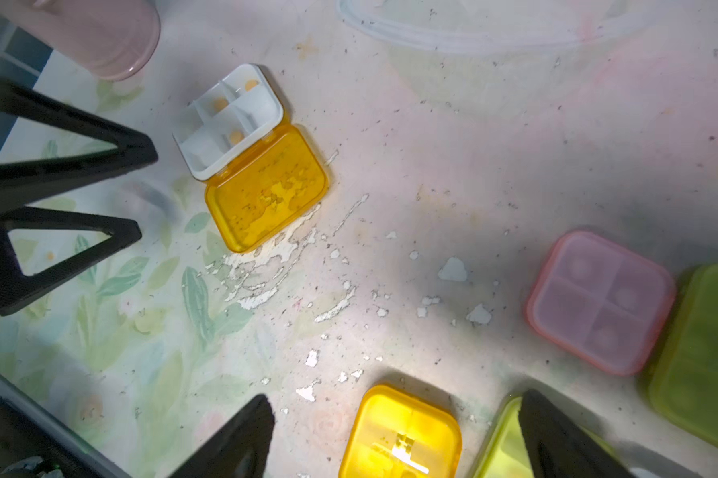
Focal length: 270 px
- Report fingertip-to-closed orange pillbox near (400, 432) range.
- around 11 cm
